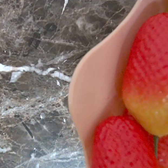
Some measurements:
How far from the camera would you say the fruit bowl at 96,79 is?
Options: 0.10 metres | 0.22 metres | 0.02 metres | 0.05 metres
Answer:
0.10 metres
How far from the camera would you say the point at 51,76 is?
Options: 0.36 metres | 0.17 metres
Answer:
0.17 metres
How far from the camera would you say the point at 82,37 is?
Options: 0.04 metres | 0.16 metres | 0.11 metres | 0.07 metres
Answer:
0.16 metres
